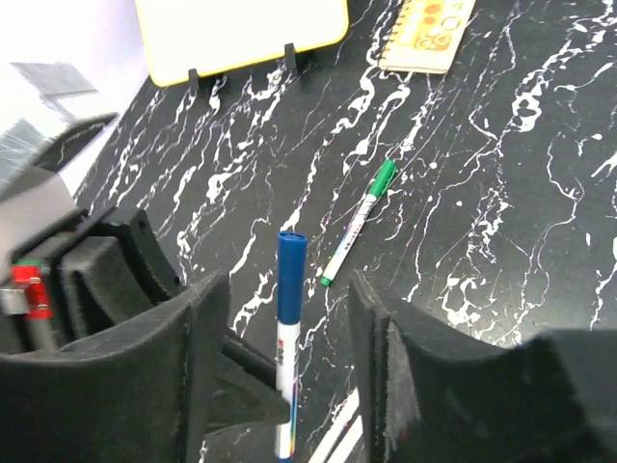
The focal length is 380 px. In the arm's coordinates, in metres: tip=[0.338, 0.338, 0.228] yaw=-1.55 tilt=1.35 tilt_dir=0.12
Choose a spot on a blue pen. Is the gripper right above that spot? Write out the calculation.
Blue pen: at (292, 243)
Spot straight below the gripper: (292, 280)
Offset right in the image ≈ 0.005 m
Offset up in the image ≈ 0.011 m
Image right, in the arm's axes = (cos(yaw), sin(yaw)) = (cos(-1.55), sin(-1.55)) = (0.021, -1.000)
Image up, in the arm's axes = (-sin(yaw), cos(yaw)) = (1.000, 0.021)
Move = offset right · image right + offset up · image up = 0.005 · (0.021, -1.000) + 0.011 · (1.000, 0.021) = (0.011, -0.005) m
Goal = tip + move = (0.338, 0.338) + (0.011, -0.005) = (0.349, 0.333) m
Length of the move = √(0.011² + (-0.005)²) = 0.012 m
Lined up (within 0.02 m)? 0.012 < 0.02, so yes
